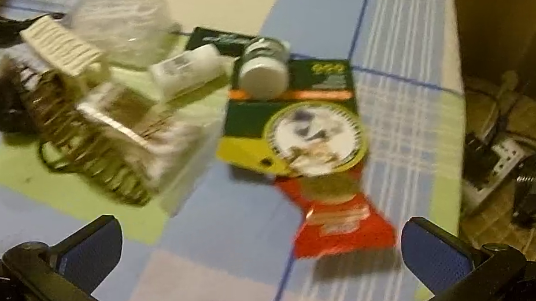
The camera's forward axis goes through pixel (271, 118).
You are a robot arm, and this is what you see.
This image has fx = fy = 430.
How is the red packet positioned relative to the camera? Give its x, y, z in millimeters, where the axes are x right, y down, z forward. [40, 51, 212]
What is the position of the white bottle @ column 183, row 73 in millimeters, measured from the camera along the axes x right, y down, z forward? [-55, -30, 294]
